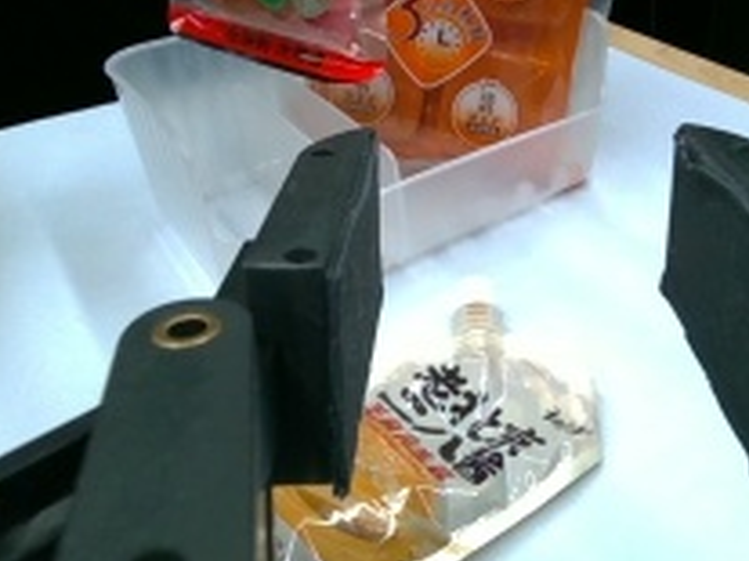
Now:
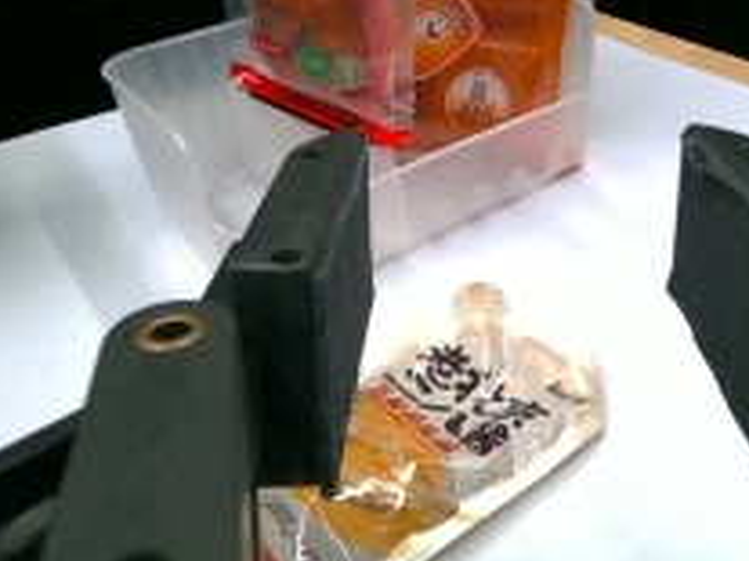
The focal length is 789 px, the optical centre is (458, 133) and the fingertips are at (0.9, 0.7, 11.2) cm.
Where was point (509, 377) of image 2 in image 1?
[506, 401]
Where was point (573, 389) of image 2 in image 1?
[571, 417]
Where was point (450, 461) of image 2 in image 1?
[443, 489]
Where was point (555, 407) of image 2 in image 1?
[552, 436]
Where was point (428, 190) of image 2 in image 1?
[431, 202]
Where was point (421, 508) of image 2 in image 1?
[411, 537]
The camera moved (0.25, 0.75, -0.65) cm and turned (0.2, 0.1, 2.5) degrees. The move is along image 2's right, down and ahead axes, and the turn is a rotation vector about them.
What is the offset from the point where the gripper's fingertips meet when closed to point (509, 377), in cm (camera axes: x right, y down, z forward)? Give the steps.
Match in image 1: (506, 401)
Lens distortion: small
With the camera's turn undone = (506, 401) rotated by (-0.2, -0.1, -2.5) degrees = (516, 402)
Disparity in y = 402 − 377 = 25 px
Pixels from centre = 402 − 133 = 269 px
Depth = (focal length × move down − pixels from centre × move ahead) ÷ disparity = (789 × 0.75 − 269 × (-0.65)) ÷ 25 = (591.75 − (-174.85)) ÷ 25 = 766.6 ÷ 25 = 30.7 cm
Right of the camera = (x − centre x) × depth ÷ focal length = (509 − 458) × 30.7 ÷ 789 = 2.0 cm
Down from the camera = (y − centre y) × depth ÷ focal length = (377 − 133) × 30.7 ÷ 789 = 9.5 cm
From the fingertips = (right, down, depth) − fingertips = (2.0, 9.5, 30.7) − (0.9, 0.7, 11.2) = (1.1, 8.8, 19.5) cm
Between the fingers? no
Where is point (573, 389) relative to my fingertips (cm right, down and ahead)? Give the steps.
Match in image 1: (571, 417)
Lens distortion: small
With the camera's turn undone = (571, 417) rotated by (-0.2, -0.1, -2.5) degrees = (582, 415)
Disparity in y = 415 − 389 = 26 px
Pixels from centre = 415 − 133 = 282 px
Depth = (focal length × move down − pixels from centre × move ahead) ÷ disparity = (789 × 0.75 − 282 × (-0.65)) ÷ 26 = (591.75 − (-183.3)) ÷ 26 = 775.05 ÷ 26 = 29.8 cm
Right of the camera = (x − centre x) × depth ÷ focal length = (573 − 458) × 29.8 ÷ 789 = 4.3 cm
Down from the camera = (y − centre y) × depth ÷ focal length = (389 − 133) × 29.8 ÷ 789 = 9.7 cm
From the fingertips = (right, down, depth) − fingertips = (4.3, 9.7, 29.8) − (0.9, 0.7, 11.2) = (3.4, 9.0, 18.6) cm
Between the fingers? no
